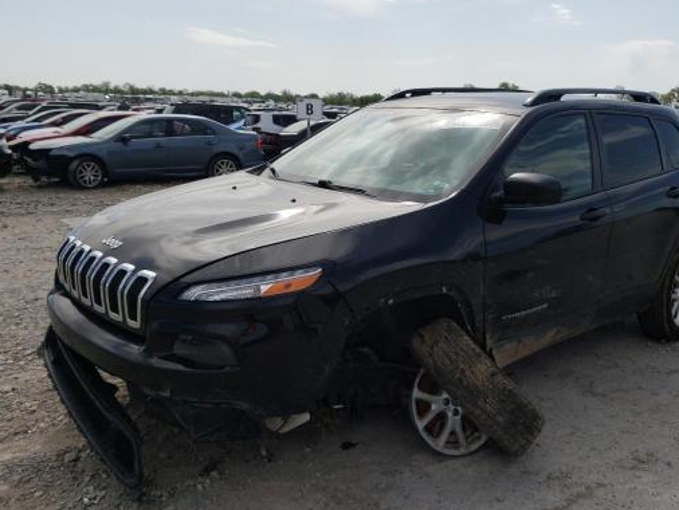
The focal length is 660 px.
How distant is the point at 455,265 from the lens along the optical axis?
302cm

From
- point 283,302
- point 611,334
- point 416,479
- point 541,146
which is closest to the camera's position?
point 283,302

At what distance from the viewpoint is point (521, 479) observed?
304 centimetres

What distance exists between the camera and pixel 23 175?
15.2 metres

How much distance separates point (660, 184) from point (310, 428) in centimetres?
281

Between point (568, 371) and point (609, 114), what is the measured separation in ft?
5.47

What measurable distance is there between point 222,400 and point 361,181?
4.83ft

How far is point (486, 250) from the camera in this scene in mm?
3147

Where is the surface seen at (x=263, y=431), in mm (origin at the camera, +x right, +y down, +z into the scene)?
(-307, 718, 2690)

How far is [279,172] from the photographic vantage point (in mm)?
4153

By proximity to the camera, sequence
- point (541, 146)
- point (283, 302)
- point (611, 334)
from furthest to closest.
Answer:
1. point (611, 334)
2. point (541, 146)
3. point (283, 302)

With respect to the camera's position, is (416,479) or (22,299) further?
(22,299)

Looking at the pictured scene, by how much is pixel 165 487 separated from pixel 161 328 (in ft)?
2.75

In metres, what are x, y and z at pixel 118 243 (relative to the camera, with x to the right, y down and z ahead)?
(-0.98, -0.05, 2.98)

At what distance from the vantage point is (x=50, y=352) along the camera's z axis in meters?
3.27

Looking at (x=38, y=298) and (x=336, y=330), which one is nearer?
(x=336, y=330)

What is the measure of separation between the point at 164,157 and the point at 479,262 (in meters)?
11.3

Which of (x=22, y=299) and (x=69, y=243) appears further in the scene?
(x=22, y=299)

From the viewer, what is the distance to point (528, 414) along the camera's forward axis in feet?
10.2

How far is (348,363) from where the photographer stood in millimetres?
2869

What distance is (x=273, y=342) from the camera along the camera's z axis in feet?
8.38

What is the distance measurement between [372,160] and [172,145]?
34.6 ft

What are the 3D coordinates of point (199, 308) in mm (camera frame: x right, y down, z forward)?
(-531, 201, 2523)
